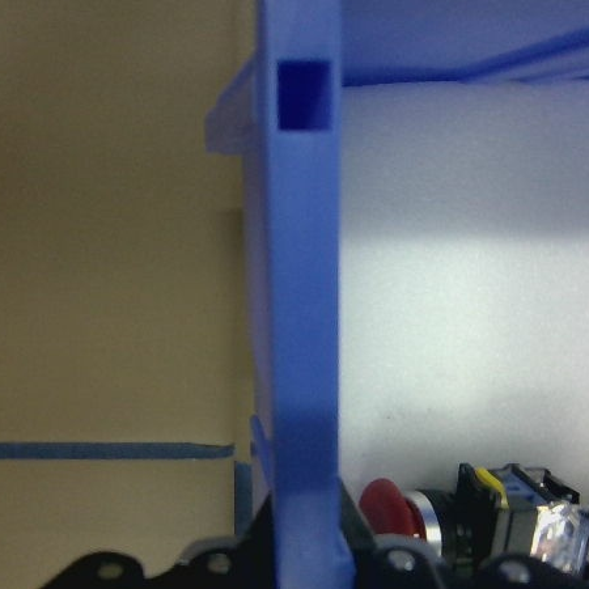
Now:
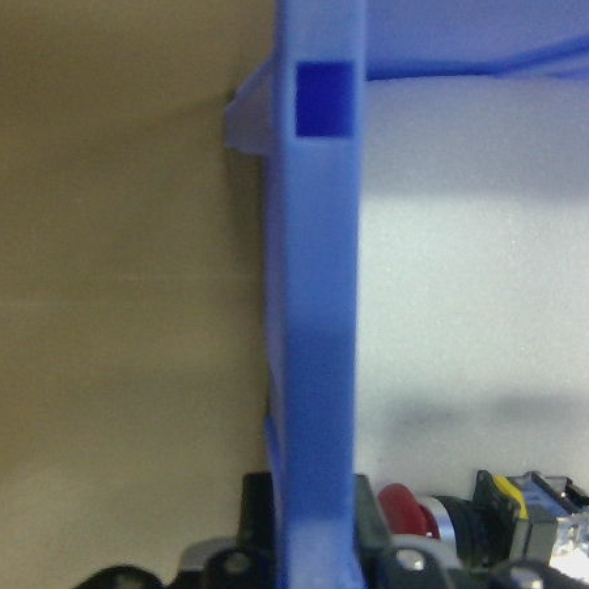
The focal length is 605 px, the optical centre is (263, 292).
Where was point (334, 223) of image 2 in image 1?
moved
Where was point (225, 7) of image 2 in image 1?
out of view
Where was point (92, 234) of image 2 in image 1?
out of view
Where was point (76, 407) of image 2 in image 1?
[16, 65]
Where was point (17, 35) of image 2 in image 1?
out of view
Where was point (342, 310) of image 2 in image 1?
moved
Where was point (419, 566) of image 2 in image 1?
on the gripper
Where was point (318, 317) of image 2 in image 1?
moved
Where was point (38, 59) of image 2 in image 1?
out of view
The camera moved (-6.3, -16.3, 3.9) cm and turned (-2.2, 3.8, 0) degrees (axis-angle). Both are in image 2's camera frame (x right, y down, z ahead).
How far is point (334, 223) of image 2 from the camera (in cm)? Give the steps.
Match in image 1: it moved, so can't triangulate
Depth by eye ≈ 9.0 cm
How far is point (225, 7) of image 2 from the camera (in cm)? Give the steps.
Match in image 1: out of view, so can't triangulate
Depth by eye ≈ 20.8 cm
